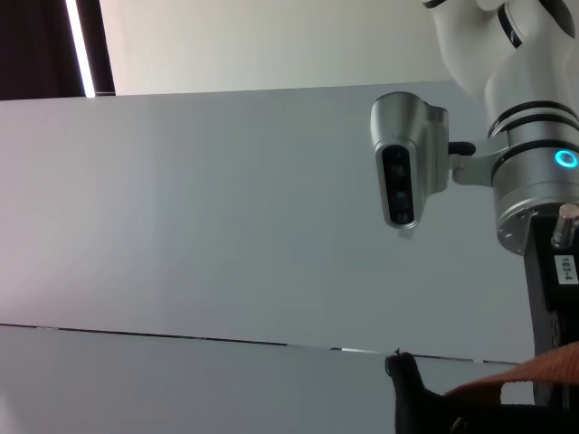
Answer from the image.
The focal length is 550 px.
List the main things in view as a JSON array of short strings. ["white and silver robot arm", "silver camera with a dark front", "black gripper parts", "orange-brown piece on the gripper", "pale panels with a seam", "bright strip of light"]
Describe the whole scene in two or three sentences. A white and silver robot arm comes in from the right, with a silver camera mounted on its side and a black gripper below. Behind it are large, plain, pale grey panels divided by a thin seam, with a cream-coloured surface above them. A bright strip of light stands out against a dark area in the upper left corner.
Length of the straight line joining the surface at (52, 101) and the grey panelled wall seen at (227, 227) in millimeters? About 298 millimetres
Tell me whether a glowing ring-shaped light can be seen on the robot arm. Yes, a blue-green ring of light is glowing on the arm.
